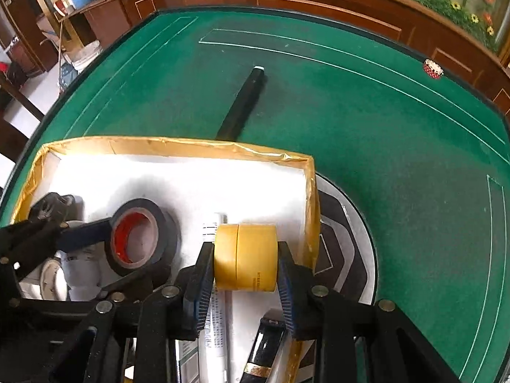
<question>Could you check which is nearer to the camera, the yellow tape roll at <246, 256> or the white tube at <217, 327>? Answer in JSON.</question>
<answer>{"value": "yellow tape roll"}</answer>
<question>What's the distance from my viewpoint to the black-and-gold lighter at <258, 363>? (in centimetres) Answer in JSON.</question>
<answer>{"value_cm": 11.1}</answer>
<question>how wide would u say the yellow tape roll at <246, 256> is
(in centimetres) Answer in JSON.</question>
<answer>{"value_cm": 3.1}</answer>
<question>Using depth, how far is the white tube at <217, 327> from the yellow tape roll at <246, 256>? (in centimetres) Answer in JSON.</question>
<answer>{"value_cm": 6.8}</answer>
